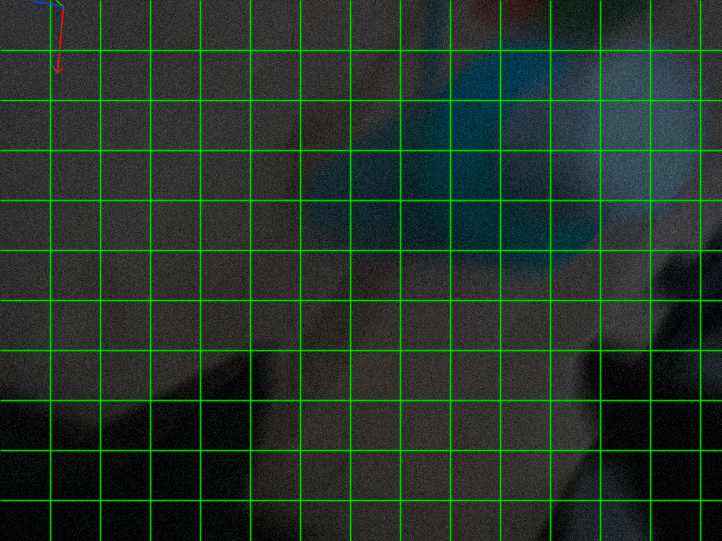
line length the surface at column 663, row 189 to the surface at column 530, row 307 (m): 0.201
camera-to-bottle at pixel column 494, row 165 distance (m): 0.102
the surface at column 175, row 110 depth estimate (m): 0.211
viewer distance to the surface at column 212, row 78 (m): 0.214
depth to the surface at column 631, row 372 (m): 0.086
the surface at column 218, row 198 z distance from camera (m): 0.220
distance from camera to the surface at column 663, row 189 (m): 0.084
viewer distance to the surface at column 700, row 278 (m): 0.305
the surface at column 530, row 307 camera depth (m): 0.277
